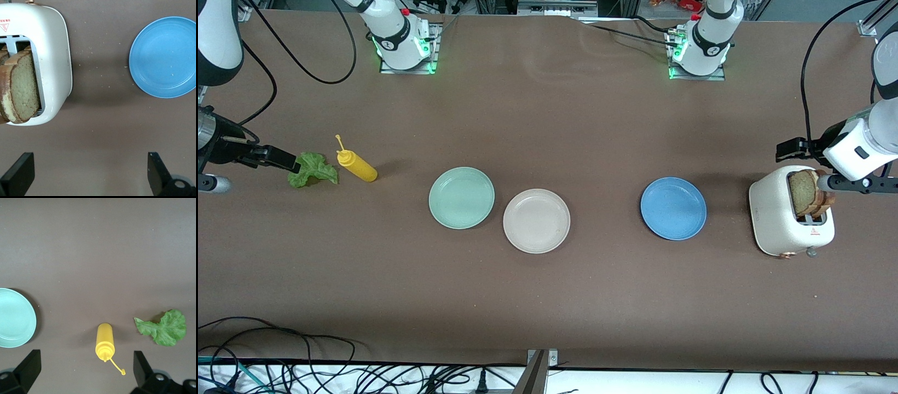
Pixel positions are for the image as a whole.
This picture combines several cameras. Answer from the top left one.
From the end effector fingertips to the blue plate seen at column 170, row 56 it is 15.0 in.
